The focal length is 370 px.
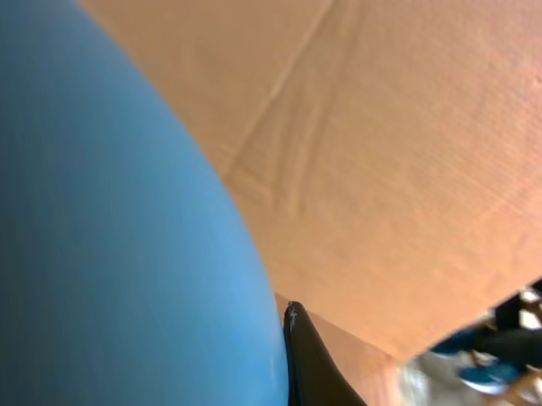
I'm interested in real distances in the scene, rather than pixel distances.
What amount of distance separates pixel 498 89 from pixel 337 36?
0.550ft

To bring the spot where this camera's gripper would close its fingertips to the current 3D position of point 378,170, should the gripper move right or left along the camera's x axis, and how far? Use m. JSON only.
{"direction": "right", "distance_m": 0.128}

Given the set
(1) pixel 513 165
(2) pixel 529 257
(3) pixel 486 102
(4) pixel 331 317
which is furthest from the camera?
(4) pixel 331 317

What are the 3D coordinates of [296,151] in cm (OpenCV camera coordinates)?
(3.0, -6.1, 43.8)

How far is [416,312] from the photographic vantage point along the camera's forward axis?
54.3cm

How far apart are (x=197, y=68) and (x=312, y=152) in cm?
16.2

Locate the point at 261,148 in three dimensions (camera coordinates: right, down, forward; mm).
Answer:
(-11, -66, 443)

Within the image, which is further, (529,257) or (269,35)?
(529,257)

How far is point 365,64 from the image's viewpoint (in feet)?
1.224

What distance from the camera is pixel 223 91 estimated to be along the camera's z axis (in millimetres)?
414

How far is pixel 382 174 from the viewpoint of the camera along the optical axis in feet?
1.418

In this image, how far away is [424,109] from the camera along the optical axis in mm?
385

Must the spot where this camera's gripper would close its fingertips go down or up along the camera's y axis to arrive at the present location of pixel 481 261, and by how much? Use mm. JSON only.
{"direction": "down", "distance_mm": 40}

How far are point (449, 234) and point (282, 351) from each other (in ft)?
1.454

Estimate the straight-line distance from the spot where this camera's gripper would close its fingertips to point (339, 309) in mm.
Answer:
497

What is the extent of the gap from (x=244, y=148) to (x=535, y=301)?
1512 mm

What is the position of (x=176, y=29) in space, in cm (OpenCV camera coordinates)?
(-9.9, -18.3, 38.2)

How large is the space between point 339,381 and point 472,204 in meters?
0.432

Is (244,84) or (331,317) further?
(331,317)

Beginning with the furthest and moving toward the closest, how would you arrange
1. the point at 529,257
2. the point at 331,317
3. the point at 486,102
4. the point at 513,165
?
1. the point at 331,317
2. the point at 529,257
3. the point at 513,165
4. the point at 486,102

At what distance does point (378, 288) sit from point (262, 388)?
49.8cm

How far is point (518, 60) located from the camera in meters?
0.344

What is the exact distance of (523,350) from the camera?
4.300 feet

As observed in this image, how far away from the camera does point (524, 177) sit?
0.403 metres

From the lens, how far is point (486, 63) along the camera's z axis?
35.0cm

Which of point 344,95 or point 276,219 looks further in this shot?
point 276,219

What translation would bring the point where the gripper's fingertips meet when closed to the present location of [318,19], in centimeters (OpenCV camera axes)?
(4.9, -21.5, 26.3)
